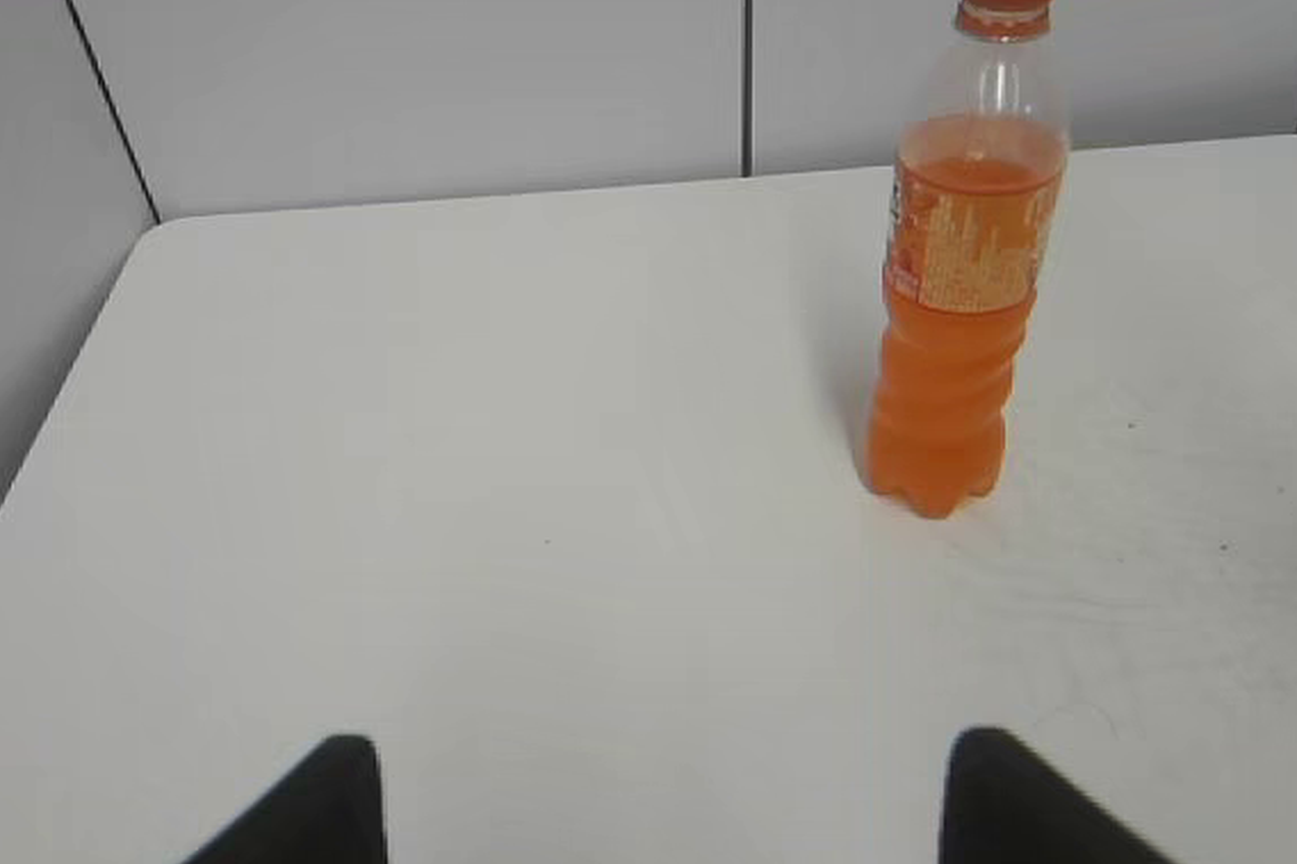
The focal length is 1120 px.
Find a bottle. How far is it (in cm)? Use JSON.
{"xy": [983, 151], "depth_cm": 38.6}
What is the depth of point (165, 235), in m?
0.699
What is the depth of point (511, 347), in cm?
59.5
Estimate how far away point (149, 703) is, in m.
0.440
